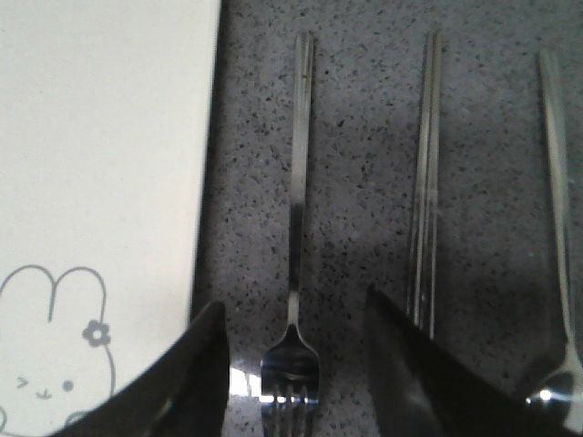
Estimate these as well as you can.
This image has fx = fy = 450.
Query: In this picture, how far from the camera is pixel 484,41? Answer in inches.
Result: 8.4 in.
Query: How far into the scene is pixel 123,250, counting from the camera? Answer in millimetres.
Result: 200 mm.
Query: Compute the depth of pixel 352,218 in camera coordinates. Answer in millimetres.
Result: 202 mm.
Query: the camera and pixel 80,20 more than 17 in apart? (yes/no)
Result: No.
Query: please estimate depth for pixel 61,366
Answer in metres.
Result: 0.193 m.
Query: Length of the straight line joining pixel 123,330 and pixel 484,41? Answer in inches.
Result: 8.3 in.
